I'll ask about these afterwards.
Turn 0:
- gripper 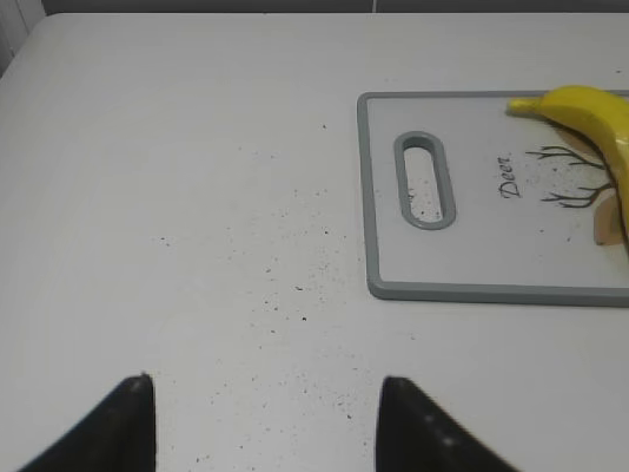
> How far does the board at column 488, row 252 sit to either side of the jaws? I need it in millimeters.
159 right
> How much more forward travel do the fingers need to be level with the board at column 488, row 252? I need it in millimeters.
281
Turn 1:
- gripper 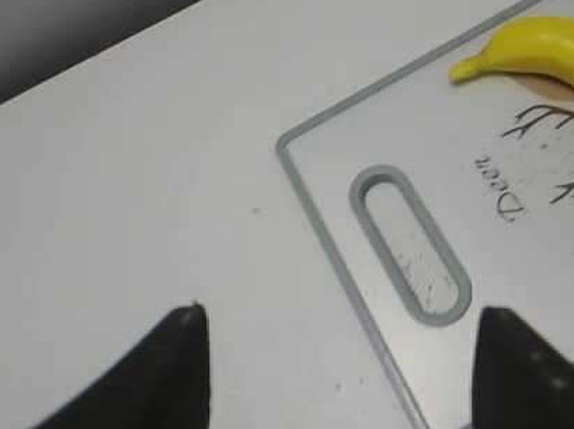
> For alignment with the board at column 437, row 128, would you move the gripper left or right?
right
